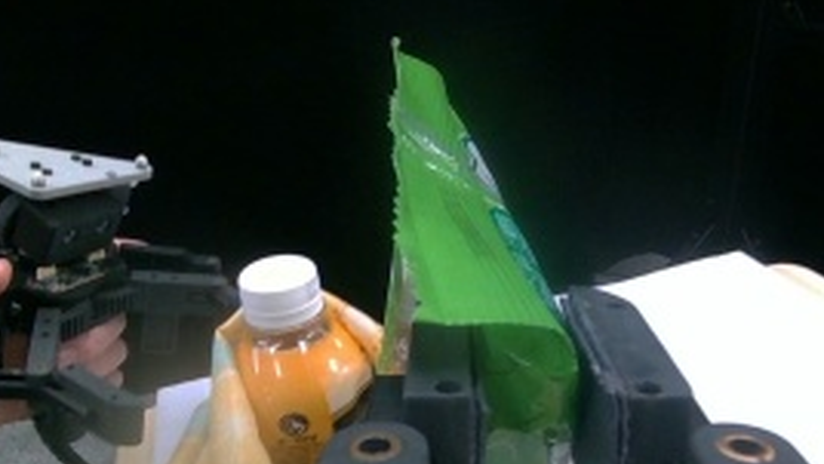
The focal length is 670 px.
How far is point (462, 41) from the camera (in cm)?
125.6
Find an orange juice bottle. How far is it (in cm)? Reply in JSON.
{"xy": [299, 357], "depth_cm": 25.8}
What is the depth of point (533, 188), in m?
1.432
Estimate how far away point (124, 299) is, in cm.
34.1
